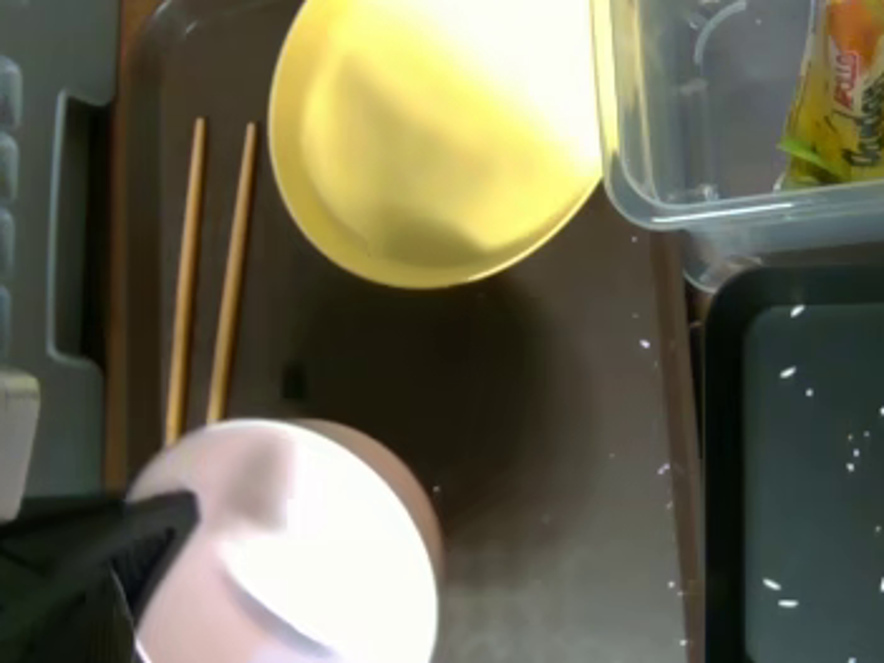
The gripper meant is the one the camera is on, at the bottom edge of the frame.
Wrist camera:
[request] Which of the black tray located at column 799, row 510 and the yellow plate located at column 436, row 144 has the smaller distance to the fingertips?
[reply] black tray
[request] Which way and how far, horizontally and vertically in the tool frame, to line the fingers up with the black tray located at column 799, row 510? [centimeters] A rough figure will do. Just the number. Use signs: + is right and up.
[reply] 11, -12
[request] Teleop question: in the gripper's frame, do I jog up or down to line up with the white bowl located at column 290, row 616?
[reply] down
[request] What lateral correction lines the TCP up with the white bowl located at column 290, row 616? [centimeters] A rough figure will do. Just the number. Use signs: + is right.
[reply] -9
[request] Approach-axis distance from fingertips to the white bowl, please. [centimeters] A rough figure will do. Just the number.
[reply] 17
